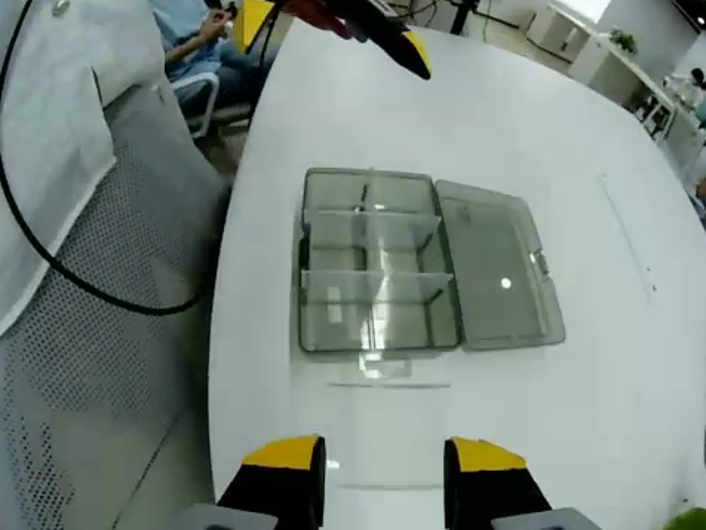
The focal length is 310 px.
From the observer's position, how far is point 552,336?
24.0 centimetres

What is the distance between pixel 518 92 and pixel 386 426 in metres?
0.650

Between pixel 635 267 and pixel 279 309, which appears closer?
pixel 279 309

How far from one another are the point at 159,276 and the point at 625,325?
512 mm

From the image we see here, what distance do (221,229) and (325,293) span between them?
141 millimetres

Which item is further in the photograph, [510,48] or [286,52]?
[510,48]

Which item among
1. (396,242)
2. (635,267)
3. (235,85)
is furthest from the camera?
(235,85)

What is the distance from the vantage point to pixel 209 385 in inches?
8.64

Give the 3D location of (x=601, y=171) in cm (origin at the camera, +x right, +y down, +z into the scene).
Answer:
(45.8, -19.5, 43.8)

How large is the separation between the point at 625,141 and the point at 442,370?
83.5 cm

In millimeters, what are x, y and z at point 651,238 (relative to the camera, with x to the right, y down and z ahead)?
(546, -72, 383)

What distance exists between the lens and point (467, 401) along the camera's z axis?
23.4 cm

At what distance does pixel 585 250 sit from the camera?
0.332 meters

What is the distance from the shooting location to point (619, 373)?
0.838 feet

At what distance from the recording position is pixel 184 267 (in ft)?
0.811

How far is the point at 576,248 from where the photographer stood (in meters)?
0.331

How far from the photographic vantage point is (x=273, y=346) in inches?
9.49

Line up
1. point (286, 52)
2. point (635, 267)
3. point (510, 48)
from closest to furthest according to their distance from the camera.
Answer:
point (635, 267) < point (286, 52) < point (510, 48)

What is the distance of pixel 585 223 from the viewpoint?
1.171ft

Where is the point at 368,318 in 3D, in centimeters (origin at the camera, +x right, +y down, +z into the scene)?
(1.3, 4.4, 25.9)

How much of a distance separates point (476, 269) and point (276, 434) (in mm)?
219

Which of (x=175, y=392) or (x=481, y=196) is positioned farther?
(x=481, y=196)
